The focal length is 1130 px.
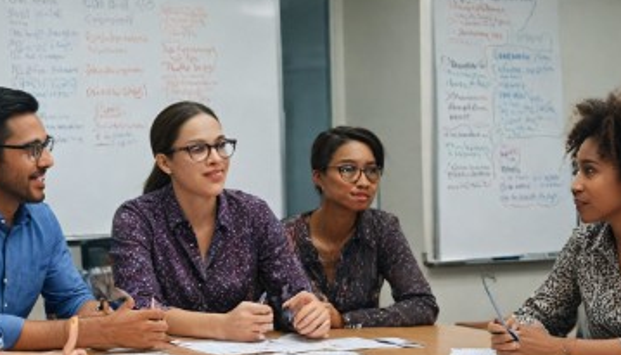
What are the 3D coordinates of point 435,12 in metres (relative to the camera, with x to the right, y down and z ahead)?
(0.61, -0.81, 5.61)

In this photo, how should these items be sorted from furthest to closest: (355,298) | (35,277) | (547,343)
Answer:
1. (355,298)
2. (35,277)
3. (547,343)

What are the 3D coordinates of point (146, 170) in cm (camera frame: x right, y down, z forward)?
(-81, -3, 553)

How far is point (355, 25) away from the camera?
6116mm

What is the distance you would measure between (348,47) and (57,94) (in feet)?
5.53

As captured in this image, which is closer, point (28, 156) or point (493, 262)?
point (28, 156)

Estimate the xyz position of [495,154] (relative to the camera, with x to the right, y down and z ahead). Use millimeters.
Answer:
(942, -113, 5793)

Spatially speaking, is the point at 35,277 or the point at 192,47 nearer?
the point at 35,277

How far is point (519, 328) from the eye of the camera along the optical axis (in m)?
2.41

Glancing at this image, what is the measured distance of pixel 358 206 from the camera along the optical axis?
3398 millimetres

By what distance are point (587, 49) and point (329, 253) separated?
3.20 m

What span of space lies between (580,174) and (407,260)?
877mm

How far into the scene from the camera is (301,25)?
621cm

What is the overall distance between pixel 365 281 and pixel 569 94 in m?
3.04

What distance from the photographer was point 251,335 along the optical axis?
2805 mm

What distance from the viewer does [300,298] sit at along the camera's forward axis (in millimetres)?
2921

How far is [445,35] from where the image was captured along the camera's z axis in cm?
564

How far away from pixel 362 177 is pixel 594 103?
0.88 meters

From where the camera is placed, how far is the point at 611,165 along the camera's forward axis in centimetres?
260

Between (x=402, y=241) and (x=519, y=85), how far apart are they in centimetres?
263

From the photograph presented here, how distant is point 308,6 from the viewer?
6230 millimetres

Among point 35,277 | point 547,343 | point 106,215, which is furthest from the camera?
point 106,215

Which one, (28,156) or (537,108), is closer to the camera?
(28,156)
